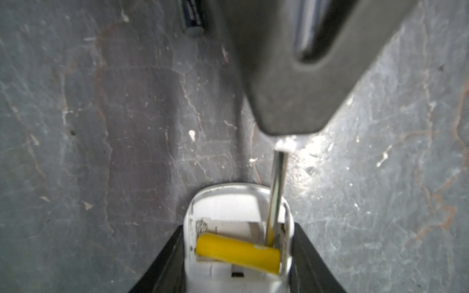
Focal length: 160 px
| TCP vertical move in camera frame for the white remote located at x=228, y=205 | up |
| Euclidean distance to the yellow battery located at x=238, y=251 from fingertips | 13 millimetres |
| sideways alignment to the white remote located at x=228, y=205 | 3 millimetres left |
